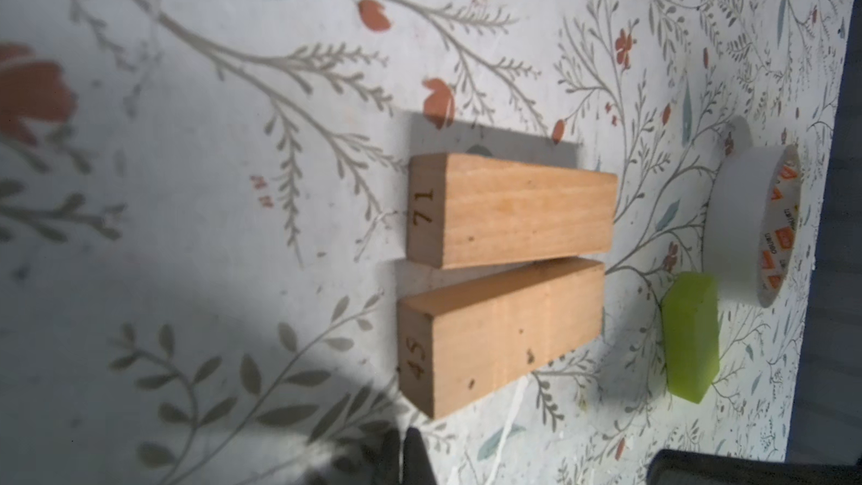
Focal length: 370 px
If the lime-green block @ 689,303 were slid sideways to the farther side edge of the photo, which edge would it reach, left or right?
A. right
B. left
B.

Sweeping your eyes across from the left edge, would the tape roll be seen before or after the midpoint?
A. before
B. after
B.

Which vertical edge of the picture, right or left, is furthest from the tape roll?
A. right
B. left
B.

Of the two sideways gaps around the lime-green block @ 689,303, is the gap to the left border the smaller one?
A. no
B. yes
A.

